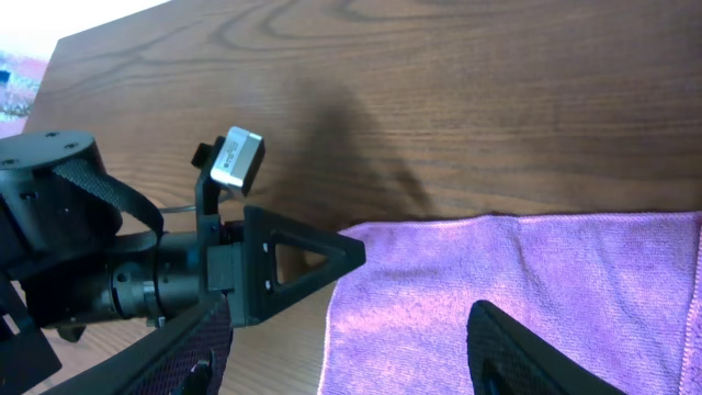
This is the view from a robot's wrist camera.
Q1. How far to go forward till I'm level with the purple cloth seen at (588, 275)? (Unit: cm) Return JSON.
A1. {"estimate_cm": 12.0}

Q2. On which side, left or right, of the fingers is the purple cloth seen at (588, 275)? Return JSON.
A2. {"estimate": "right"}

